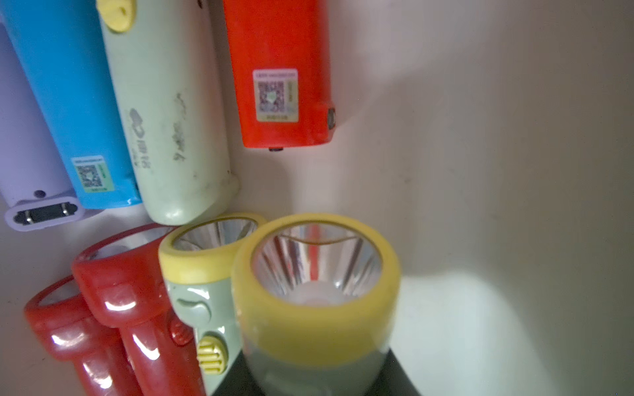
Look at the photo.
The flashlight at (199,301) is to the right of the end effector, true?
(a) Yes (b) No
b
